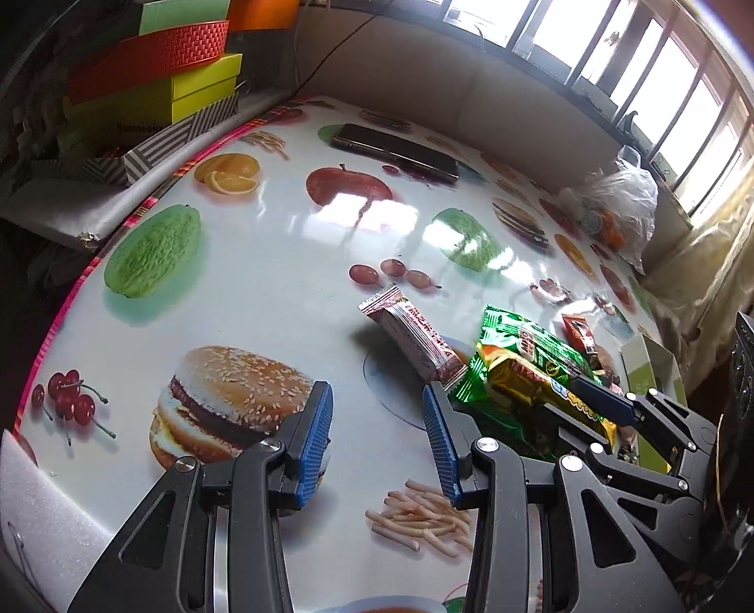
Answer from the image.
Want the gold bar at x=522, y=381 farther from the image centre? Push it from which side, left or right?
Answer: left
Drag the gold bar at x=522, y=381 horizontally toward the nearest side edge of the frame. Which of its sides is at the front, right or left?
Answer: right
